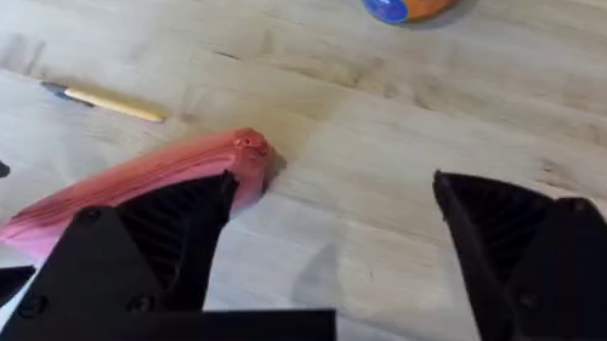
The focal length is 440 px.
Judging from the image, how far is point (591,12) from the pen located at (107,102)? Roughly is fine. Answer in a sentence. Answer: I'd say 55 centimeters.
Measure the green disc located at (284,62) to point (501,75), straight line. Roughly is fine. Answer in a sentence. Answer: This image doesn't seem to have a green disc in it.
